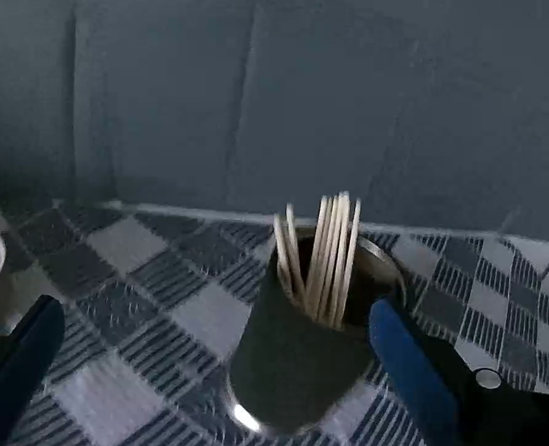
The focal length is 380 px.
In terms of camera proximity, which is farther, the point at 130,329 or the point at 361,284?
the point at 130,329

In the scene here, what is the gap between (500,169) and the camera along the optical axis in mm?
565

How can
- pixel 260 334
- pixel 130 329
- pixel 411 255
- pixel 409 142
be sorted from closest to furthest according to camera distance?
pixel 260 334 < pixel 130 329 < pixel 409 142 < pixel 411 255

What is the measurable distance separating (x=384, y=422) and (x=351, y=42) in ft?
1.36

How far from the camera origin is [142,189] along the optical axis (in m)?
0.49

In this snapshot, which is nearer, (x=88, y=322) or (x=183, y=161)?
(x=88, y=322)

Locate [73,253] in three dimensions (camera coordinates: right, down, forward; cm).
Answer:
(-24.0, 4.0, 40.9)

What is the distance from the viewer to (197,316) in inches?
15.57

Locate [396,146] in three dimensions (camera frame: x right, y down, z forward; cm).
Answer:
(17.2, -10.2, 50.2)

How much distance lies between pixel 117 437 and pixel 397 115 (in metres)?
0.48

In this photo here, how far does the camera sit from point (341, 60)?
41.2 cm

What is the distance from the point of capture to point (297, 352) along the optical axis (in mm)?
239

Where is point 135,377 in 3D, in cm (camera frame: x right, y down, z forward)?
(-12.5, 14.8, 31.7)

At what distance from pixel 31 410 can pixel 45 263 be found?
18.7cm

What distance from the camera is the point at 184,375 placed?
0.34 meters

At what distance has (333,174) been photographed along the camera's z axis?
1.691 ft

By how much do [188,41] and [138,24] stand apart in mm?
59

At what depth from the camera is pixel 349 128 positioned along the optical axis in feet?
1.55

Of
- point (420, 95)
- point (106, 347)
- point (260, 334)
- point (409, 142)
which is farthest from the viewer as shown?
point (409, 142)

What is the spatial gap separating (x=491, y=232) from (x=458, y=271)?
0.561 ft

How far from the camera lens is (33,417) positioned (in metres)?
0.25

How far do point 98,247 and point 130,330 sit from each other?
0.13 metres

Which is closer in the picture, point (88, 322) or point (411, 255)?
point (88, 322)
